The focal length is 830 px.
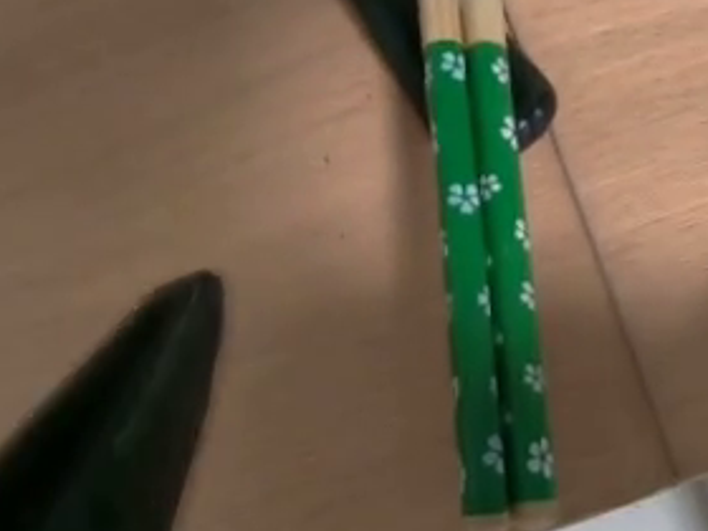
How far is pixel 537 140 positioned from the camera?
0.481ft

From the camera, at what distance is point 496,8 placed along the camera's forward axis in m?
0.15

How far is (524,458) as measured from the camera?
124 mm

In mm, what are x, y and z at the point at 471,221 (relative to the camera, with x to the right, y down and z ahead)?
(20, -7, 135)

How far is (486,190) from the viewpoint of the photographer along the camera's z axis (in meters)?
0.14

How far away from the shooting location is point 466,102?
0.14 m

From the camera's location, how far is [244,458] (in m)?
0.14

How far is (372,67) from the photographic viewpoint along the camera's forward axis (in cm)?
15.5

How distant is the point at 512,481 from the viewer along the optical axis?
12.4cm

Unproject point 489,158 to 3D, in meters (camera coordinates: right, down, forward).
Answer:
(0.023, -0.018, 0.139)

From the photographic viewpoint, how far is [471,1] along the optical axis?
0.15 metres
